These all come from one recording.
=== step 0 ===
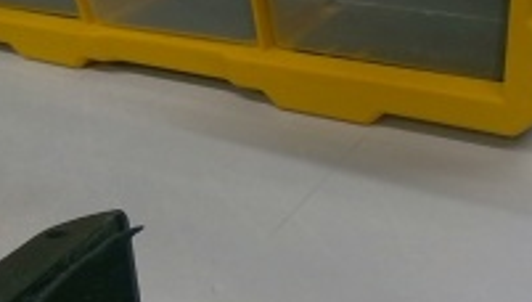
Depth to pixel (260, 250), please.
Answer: 0.207 m, roughly.
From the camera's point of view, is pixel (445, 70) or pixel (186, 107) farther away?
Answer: The farther one is pixel (186, 107).
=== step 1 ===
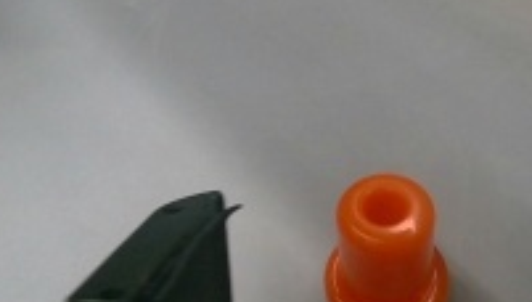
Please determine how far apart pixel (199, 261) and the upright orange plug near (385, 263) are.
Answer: Close to 0.034 m.
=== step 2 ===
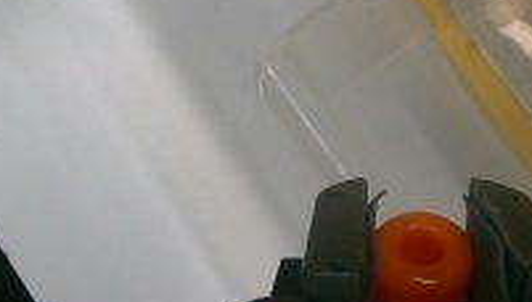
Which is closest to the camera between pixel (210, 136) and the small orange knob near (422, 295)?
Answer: It looks like the small orange knob near (422, 295) is nearer.
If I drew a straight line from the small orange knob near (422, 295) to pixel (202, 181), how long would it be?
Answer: Somewhere around 0.290 m.
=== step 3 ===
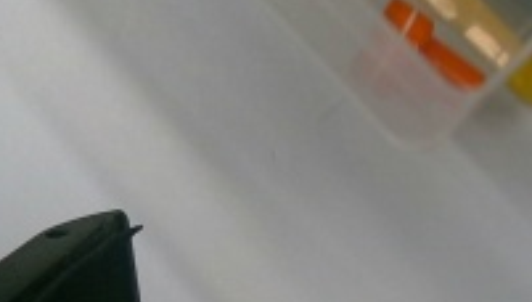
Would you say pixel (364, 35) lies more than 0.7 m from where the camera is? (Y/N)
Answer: N
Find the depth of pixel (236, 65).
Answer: Somewhere near 0.322 m.
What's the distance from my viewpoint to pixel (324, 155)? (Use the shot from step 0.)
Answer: Its depth is about 0.253 m.
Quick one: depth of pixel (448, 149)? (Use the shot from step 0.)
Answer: It's roughly 0.241 m from the lens.
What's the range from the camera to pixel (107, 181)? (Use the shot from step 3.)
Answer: I'd say 0.320 m.
